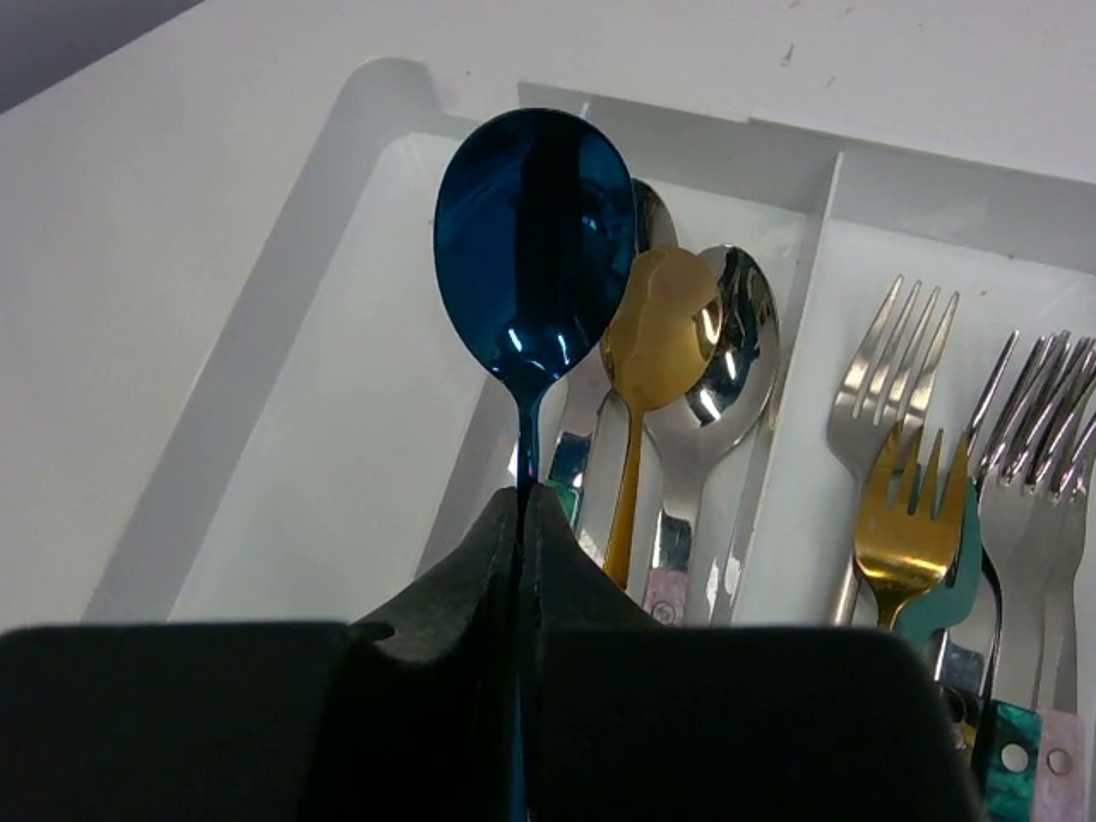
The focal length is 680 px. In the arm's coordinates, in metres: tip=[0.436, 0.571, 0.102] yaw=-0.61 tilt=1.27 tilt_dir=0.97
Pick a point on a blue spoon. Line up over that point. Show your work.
Blue spoon: pixel (535, 214)
Going straight down, the gripper lands at: (543, 551)
Gap right in the picture ≈ 0.005 m
Gap up in the picture ≈ 0.043 m
Picture right, in the arm's axes = (cos(yaw), sin(yaw)) = (cos(-0.61), sin(-0.61)) = (0.820, -0.573)
Picture up, in the arm's axes = (-sin(yaw), cos(yaw)) = (0.573, 0.820)
Move = gap right * picture right + gap up * picture up = 0.005 * (0.820, -0.573) + 0.043 * (0.573, 0.820) = (0.029, 0.032) m
Target = tip + move = (0.436, 0.571) + (0.029, 0.032) = (0.465, 0.603) m
Length of the move = sqrt(0.029^2 + 0.032^2) = 0.043 m
Lined up already (within 0.02 m)? 0.043 >= 0.02, so no
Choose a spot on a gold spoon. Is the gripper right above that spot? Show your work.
Gold spoon: pixel (660, 341)
Going straight down, the gripper lands at: (543, 551)
Gap right in the picture ≈ 0.034 m
Gap up in the picture ≈ 0.051 m
Picture right, in the arm's axes = (cos(yaw), sin(yaw)) = (cos(-0.61), sin(-0.61)) = (0.820, -0.573)
Picture up, in the arm's axes = (-sin(yaw), cos(yaw)) = (0.573, 0.820)
Move = gap right * picture right + gap up * picture up = 0.034 * (0.820, -0.573) + 0.051 * (0.573, 0.820) = (0.057, 0.022) m
Target = tip + move = (0.436, 0.571) + (0.057, 0.022) = (0.493, 0.593) m
Length of the move = sqrt(0.057^2 + 0.022^2) = 0.061 m
Lined up (within 0.02 m)? 0.061 >= 0.02, so no
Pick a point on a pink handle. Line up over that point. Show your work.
Pink handle: pixel (1059, 771)
Going straight down, the gripper lands at: (543, 551)
Gap right in the picture ≈ 0.127 m
Gap up in the picture ≈ -0.058 m
Picture right, in the arm's axes = (cos(yaw), sin(yaw)) = (cos(-0.61), sin(-0.61)) = (0.820, -0.573)
Picture up, in the arm's axes = (-sin(yaw), cos(yaw)) = (0.573, 0.820)
Move = gap right * picture right + gap up * picture up = 0.127 * (0.820, -0.573) + (-0.058) * (0.573, 0.820) = (0.071, -0.120) m
Target = tip + move = (0.436, 0.571) + (0.071, -0.120) = (0.507, 0.451) m
Length of the move = sqrt(0.071^2 + (-0.120)^2) = 0.139 m
Lined up already (within 0.02 m)? 0.139 >= 0.02, so no
